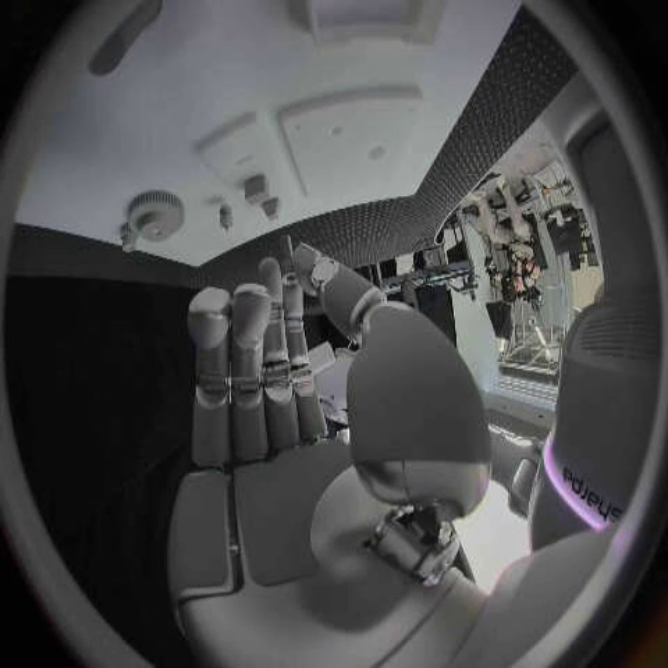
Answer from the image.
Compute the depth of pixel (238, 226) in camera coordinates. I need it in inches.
8.7
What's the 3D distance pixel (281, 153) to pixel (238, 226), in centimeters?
12.2
